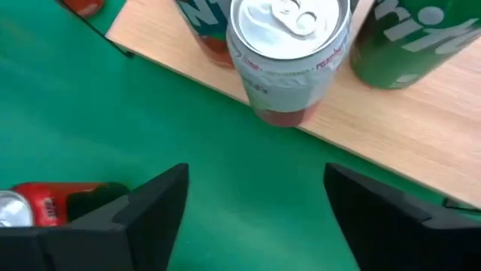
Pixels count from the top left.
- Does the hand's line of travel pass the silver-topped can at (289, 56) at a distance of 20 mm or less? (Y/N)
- N
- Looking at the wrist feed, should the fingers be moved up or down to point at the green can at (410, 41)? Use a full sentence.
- For the jaws to point directly at the green can at (410, 41), the camera frame direction is up.
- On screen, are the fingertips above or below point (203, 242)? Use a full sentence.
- The fingertips appear above point (203, 242) in the photo.
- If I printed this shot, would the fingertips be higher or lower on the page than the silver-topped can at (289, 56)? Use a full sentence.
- The fingertips are lower in the shot.
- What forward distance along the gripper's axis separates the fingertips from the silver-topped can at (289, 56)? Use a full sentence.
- The approach depth from the fingertips to the silver-topped can at (289, 56) is about 21 mm.
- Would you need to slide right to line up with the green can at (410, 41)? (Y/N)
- Y
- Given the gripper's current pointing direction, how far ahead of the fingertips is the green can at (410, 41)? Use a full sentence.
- Depth-wise, along the approach, the green can at (410, 41) lies in front of the fingers by 55 mm.
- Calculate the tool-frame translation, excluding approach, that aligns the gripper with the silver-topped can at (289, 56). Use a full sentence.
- The alignment correction needed for the silver-topped can at (289, 56) in the gripper's frame is 12 mm right and 50 mm up.
